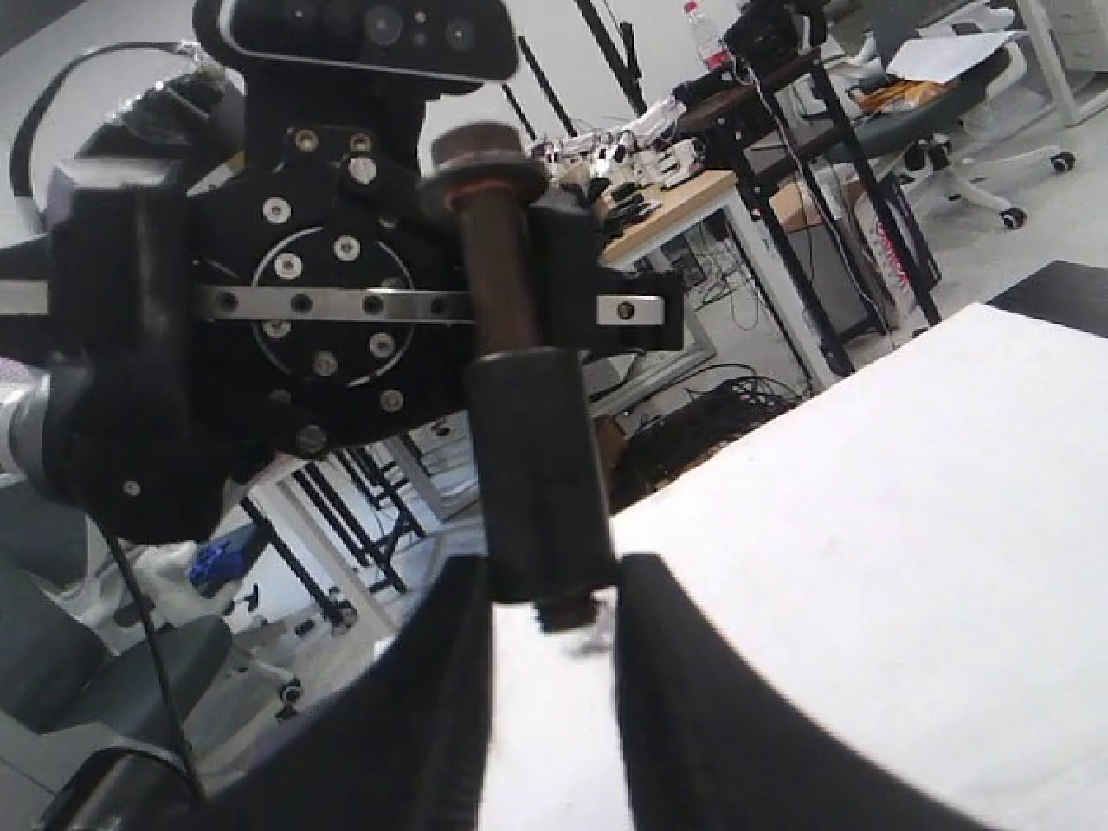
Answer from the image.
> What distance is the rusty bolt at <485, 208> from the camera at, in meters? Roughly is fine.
0.13m.
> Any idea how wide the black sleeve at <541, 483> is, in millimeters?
16mm.
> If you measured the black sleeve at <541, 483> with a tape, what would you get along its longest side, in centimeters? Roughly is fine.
3cm.
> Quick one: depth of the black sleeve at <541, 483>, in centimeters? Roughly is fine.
11cm.
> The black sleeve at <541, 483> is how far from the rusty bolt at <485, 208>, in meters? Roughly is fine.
0.04m.
